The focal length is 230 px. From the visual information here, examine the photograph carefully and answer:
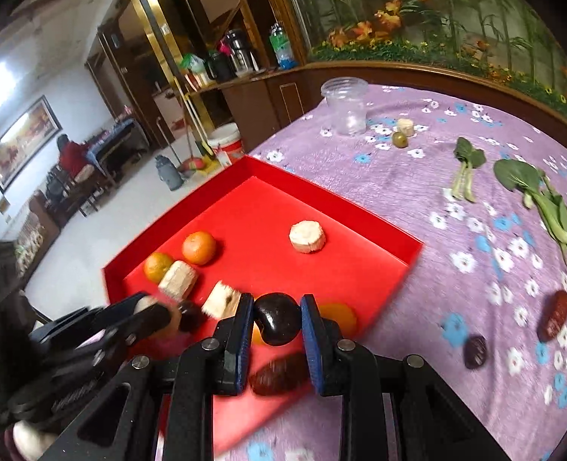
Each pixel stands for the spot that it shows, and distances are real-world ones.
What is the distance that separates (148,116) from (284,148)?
3.478 m

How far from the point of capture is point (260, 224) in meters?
0.241

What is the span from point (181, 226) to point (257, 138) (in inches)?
59.48

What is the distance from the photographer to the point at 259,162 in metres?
0.267

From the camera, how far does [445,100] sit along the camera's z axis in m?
0.367

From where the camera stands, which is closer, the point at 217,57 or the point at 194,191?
the point at 194,191

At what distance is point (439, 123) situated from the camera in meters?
0.316

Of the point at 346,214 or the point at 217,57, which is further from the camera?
the point at 217,57

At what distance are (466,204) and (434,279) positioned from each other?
10.6cm

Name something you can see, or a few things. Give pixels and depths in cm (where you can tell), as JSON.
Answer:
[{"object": "green olive-like fruit", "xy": [399, 139], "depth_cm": 28.1}, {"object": "red date", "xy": [553, 315]}, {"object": "clear plastic cup", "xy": [346, 106]}, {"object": "dark glossy fruit", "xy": [277, 319], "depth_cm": 10.7}]

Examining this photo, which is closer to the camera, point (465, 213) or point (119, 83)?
point (465, 213)

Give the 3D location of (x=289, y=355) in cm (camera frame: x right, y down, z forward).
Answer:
(0.5, 8.1, 13.4)

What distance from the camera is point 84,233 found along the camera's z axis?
7.031ft

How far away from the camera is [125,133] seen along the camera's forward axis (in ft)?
8.612

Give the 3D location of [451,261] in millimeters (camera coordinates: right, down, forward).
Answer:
(148, 26, 163)

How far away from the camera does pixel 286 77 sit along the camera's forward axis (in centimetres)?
117.3

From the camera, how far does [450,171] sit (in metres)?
0.233

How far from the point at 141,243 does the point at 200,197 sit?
90 mm
